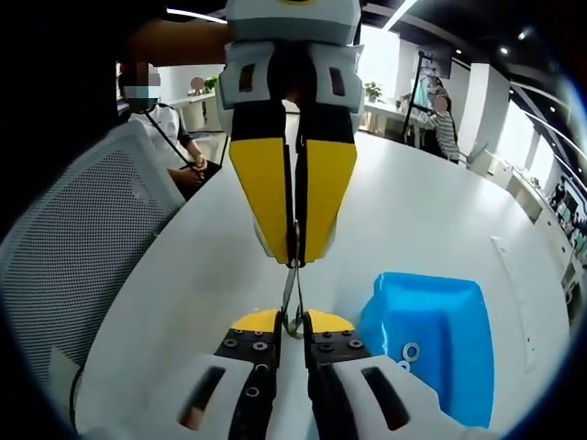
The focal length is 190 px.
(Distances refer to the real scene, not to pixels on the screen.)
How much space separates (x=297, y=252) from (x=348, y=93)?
80 mm

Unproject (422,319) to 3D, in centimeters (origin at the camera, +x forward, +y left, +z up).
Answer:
(14.4, -12.7, -9.5)

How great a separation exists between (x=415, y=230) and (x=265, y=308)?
0.754 ft

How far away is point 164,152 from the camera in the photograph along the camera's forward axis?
2.111 ft

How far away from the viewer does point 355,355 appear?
6.1 cm

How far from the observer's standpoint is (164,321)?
0.13 metres

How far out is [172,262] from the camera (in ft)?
0.60

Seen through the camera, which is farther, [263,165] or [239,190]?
[239,190]

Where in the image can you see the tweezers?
[292,287]

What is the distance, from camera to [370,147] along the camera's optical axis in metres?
0.50

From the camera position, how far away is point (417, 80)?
42.54 inches

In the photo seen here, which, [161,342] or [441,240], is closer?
[161,342]

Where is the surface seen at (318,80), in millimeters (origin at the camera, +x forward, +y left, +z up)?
(77, -12, 72)

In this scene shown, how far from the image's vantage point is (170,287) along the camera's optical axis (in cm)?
16.0

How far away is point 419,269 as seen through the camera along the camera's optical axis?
0.19m

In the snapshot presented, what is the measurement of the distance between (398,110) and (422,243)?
2.36 meters

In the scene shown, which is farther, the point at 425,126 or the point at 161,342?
the point at 425,126

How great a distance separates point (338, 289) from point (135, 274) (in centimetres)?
22.7
